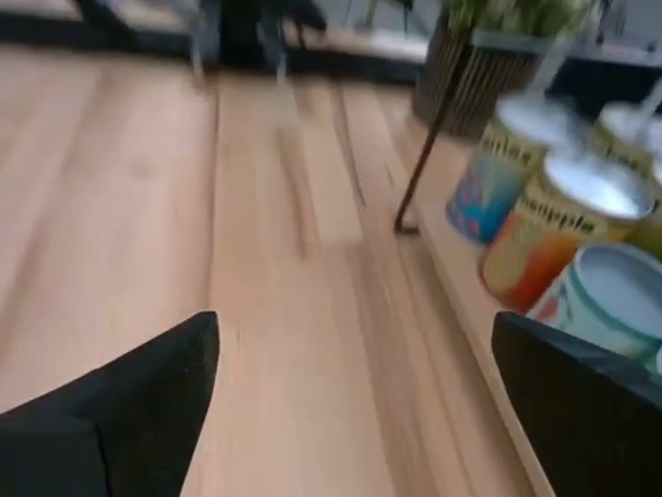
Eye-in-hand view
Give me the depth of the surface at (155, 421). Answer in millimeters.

72

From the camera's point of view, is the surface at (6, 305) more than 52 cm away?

no

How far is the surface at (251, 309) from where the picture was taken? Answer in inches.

13

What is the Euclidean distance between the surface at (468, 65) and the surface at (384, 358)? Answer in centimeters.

36

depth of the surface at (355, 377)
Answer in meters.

0.31

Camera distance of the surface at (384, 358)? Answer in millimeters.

324

